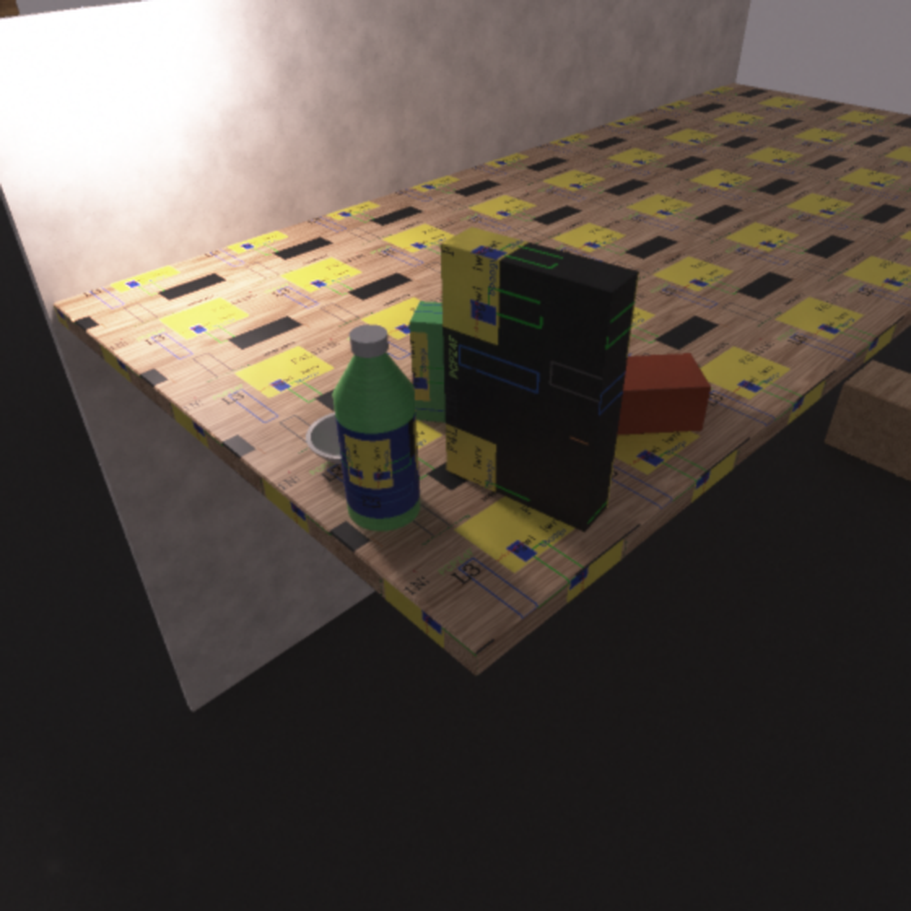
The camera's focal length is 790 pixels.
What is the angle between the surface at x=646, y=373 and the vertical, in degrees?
90°
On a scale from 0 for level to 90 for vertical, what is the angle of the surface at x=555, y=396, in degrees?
90°
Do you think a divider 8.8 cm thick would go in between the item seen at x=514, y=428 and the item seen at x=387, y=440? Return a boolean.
False
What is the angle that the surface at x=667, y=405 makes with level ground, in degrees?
90°
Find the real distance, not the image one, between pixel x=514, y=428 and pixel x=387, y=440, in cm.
11.3 cm
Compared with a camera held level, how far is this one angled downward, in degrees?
38°
